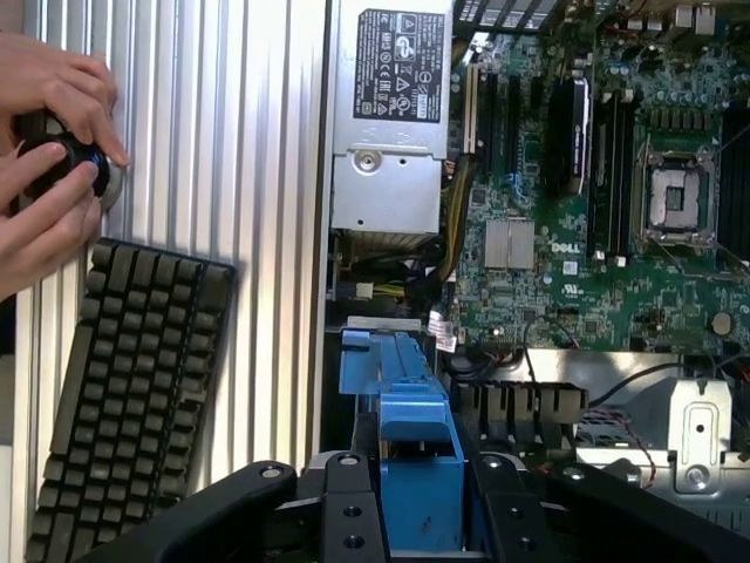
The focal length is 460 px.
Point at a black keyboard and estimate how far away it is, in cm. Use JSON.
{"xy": [147, 340], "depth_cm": 39.6}
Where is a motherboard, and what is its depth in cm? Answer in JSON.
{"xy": [626, 249], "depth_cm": 41.3}
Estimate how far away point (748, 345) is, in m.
0.430
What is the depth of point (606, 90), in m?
0.414
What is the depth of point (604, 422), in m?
0.413
